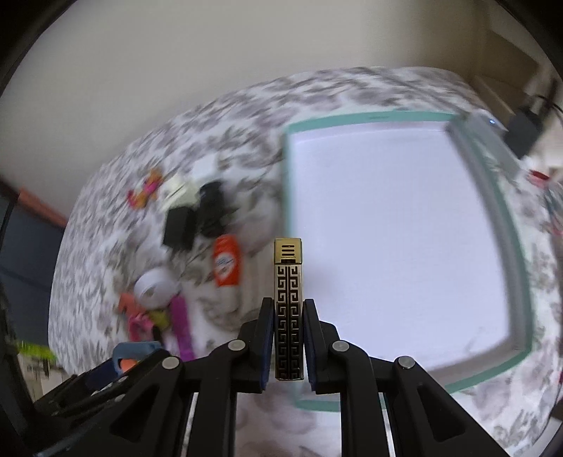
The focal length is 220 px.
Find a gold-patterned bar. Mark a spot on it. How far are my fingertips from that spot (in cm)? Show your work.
Where the fingertips would meet: pixel (287, 307), depth ≈ 12.9 cm
Gold-patterned bar: pixel (288, 340), depth ≈ 10.4 cm
Ahead = object depth - fingertip depth = 10.4 - 12.9 = -2.5 cm
Right of the fingertips ≈ 0.0 cm
Down from the fingertips ≈ 1.1 cm
Distance = √(ahead² + right² + down²) = √((-2.5)² + 0.0² + 1.1²) = 2.7 cm
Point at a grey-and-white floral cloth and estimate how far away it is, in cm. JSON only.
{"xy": [112, 243], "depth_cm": 32.0}
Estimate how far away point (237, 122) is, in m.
0.316
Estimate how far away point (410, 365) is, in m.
0.061
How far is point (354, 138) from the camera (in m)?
0.233
